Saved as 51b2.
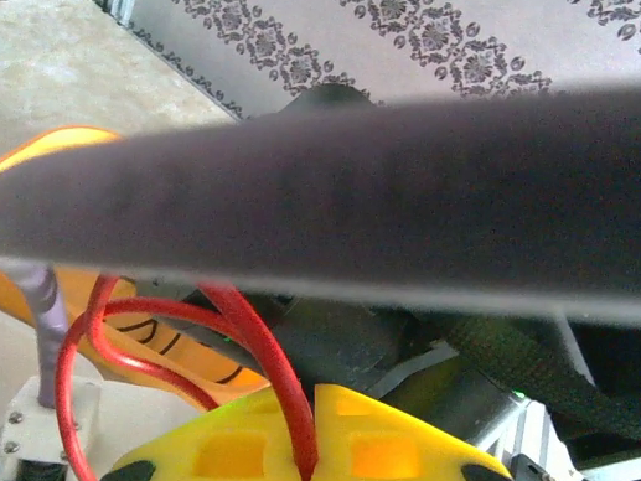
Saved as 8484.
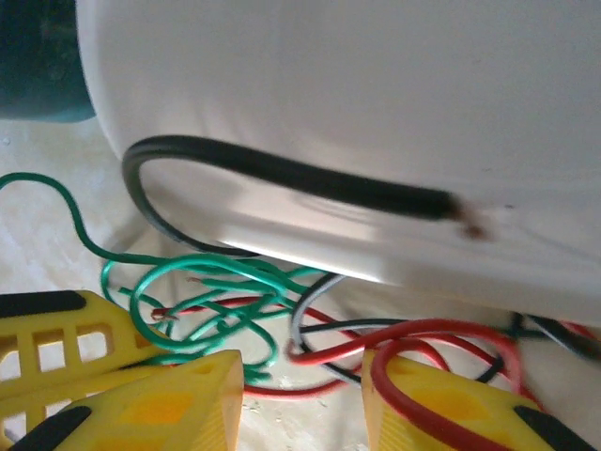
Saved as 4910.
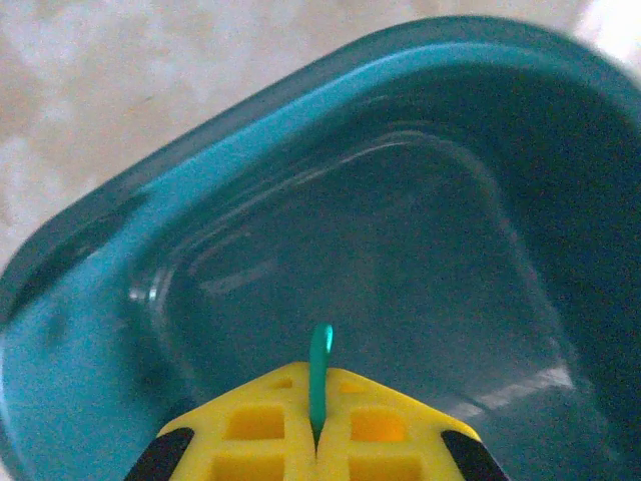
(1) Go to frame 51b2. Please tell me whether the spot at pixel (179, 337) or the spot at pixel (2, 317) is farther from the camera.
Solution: The spot at pixel (179, 337).
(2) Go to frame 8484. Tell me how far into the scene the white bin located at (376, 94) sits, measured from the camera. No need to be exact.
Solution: 12 cm from the camera.
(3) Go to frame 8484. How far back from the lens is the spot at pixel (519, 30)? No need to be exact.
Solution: Approximately 10 cm.
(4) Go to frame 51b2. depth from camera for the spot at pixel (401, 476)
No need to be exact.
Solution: It's roughly 7 cm from the lens.
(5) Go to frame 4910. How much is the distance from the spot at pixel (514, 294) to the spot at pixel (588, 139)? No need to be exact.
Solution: Close to 7 cm.
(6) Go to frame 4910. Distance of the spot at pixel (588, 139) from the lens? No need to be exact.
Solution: 8 cm or so.
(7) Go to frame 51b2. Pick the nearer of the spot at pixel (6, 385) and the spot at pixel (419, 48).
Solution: Looks like the spot at pixel (6, 385).
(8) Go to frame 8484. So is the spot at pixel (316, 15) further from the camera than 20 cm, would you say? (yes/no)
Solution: No.
